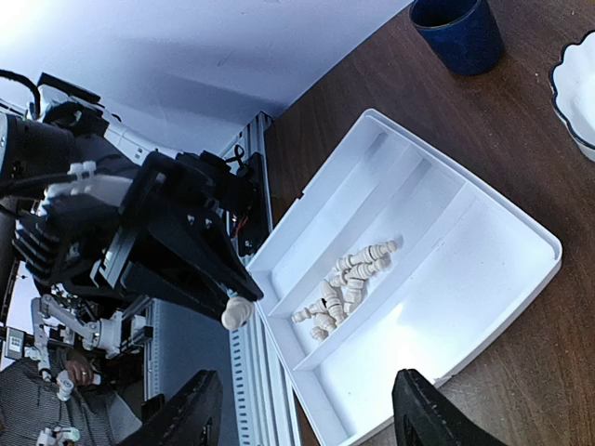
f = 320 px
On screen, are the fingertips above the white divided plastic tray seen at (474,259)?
no
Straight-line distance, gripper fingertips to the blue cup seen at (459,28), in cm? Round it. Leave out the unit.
32
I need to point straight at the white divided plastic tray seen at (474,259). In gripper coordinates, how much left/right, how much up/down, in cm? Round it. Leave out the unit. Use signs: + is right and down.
+15, +4
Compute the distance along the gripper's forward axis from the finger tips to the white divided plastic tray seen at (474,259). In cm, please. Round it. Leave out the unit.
15
